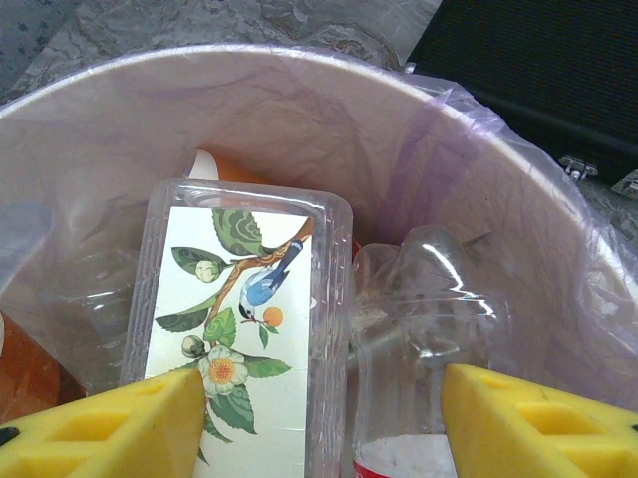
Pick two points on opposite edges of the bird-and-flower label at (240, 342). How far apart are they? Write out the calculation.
True size: about 3.8 cm
Endpoints: (150, 340), (307, 345)
Size in pixels = sqrt((307 - 150)^2 + (345 - 340)^2) = 157 px
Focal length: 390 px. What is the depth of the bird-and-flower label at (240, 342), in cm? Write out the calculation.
Distance = focal length * true size / size in pixels = 390 * 3.8 / 157 = 9.4 cm
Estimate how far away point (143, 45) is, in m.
0.543
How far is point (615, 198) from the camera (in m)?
0.383
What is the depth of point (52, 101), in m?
0.137
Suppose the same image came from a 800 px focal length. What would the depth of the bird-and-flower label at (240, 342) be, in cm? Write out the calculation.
Distance = focal length * true size / size in pixels = 800 * 3.8 / 157 = 19.4 cm
